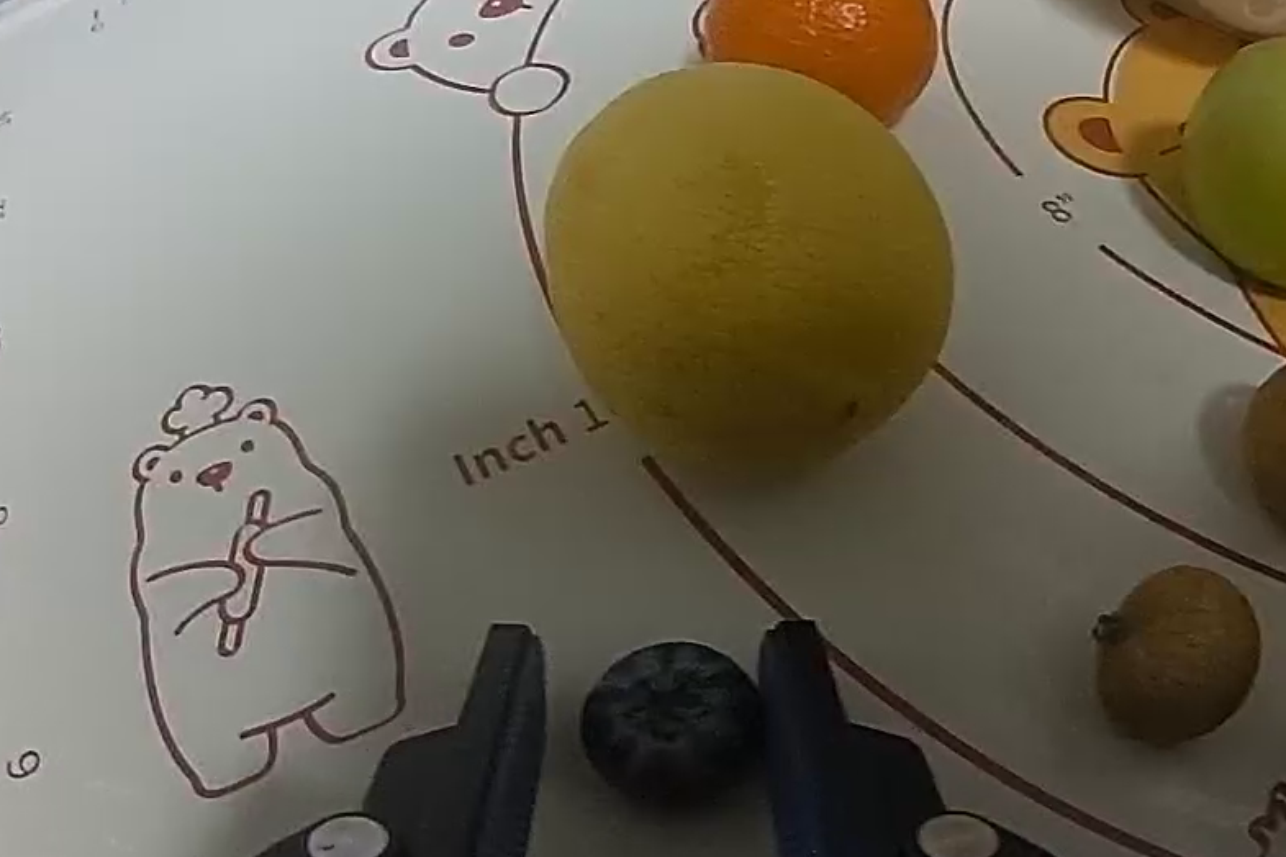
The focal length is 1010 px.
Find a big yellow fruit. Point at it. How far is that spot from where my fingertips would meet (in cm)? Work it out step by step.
Where the fingertips would meet: at (645, 659), depth ≈ 13.1 cm
Big yellow fruit: at (746, 256), depth ≈ 11.3 cm
Ahead = object depth - fingertip depth = 11.3 - 13.1 = -1.8 cm
Right of the fingertips ≈ 1.1 cm
Down from the fingertips ≈ -5.1 cm
Distance = sqrt(ahead^2 + right^2 + down^2) = sqrt((-1.8)^2 + 1.1^2 + (-5.1)^2) = 5.5 cm
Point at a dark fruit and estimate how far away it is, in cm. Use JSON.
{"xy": [674, 715], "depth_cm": 11.4}
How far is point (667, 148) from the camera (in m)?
0.121
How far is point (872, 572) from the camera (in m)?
0.139
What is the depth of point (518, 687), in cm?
10.6
